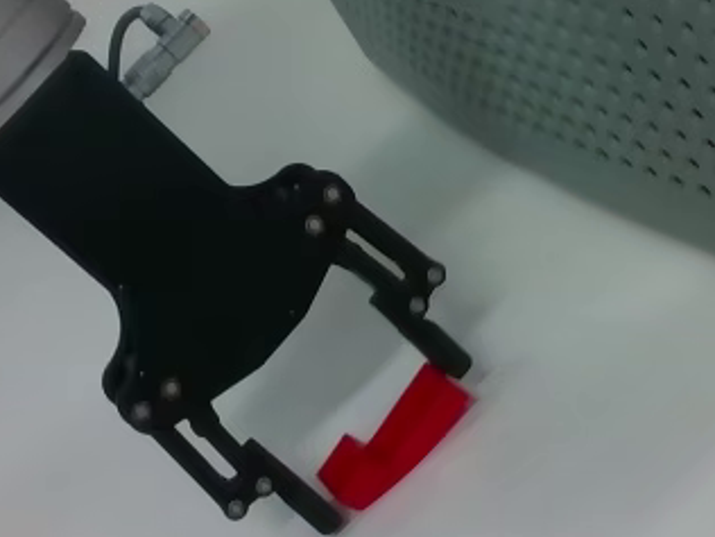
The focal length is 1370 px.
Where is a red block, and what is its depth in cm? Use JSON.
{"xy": [399, 438], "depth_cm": 40.9}
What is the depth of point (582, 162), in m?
0.438
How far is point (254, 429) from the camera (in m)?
0.459
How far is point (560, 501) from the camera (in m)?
0.375
